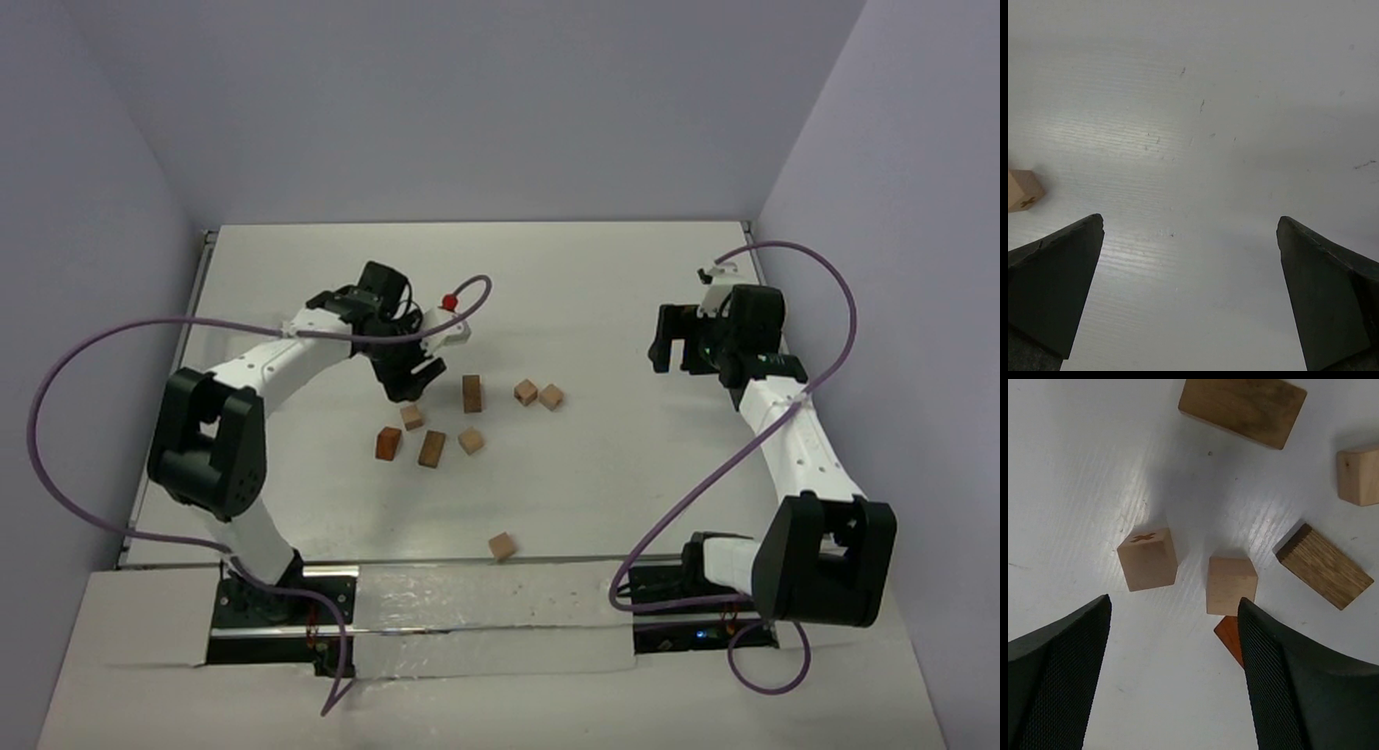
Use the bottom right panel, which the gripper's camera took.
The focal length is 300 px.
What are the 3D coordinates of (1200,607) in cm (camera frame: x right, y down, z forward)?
(0.5, 3.3, 23.0)

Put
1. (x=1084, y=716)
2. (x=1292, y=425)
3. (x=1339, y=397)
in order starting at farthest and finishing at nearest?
1. (x=1339, y=397)
2. (x=1292, y=425)
3. (x=1084, y=716)

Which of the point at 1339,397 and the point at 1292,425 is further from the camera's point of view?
the point at 1339,397

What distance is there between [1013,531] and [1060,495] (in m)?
0.046

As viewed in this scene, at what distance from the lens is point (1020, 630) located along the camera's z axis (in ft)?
0.796

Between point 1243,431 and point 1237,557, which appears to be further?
point 1237,557

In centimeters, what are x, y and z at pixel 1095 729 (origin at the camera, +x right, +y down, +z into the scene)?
(-9.3, 15.7, 28.2)

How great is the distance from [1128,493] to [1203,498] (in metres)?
0.049

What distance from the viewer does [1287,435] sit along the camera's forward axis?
6.22 inches

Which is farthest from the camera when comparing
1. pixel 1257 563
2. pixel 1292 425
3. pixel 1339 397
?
pixel 1257 563

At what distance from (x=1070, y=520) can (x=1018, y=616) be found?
95 millimetres

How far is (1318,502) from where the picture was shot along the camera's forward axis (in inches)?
7.83

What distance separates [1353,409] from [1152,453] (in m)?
0.122

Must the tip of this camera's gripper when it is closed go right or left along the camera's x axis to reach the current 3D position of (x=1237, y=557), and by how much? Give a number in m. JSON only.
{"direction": "right", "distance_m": 0.041}

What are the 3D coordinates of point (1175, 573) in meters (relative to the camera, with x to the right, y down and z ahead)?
(-0.012, 0.006, 0.197)

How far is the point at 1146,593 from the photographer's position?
8.93 inches

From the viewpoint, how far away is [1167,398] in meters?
0.178

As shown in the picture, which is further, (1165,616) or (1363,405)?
(1165,616)

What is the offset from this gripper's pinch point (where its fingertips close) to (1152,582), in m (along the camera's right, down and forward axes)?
(-0.016, -0.008, 0.041)

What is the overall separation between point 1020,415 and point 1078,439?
0.038 m

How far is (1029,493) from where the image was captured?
7.90 inches

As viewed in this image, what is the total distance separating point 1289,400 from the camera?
152mm

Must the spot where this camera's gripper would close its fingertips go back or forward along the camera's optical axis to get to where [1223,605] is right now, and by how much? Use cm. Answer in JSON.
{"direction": "forward", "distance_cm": 4.6}

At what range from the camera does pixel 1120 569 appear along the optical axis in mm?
220

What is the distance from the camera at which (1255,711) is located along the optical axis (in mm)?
111

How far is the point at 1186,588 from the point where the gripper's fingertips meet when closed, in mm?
76

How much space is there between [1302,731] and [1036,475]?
0.674ft
